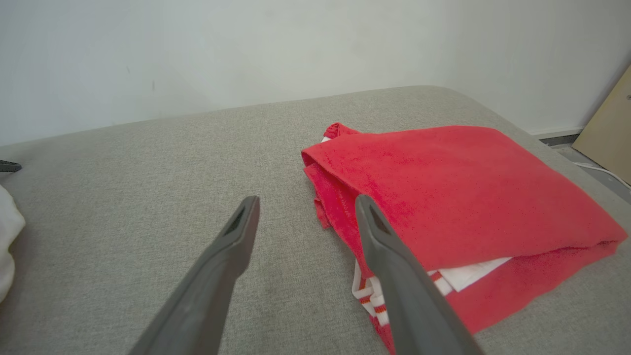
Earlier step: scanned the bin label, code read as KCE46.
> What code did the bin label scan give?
KCE46
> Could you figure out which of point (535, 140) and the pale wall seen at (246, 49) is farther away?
the pale wall seen at (246, 49)
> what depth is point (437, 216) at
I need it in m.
about 0.15 m
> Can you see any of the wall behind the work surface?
Yes, a pale wall is visible behind it.
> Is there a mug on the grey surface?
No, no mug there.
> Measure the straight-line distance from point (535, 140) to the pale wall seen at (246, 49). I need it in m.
about 0.48 m
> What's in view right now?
A folded red cloth with some white showing, a grey surface, a pale wall, two dark gripper fingers, and part of something white at the left edge.
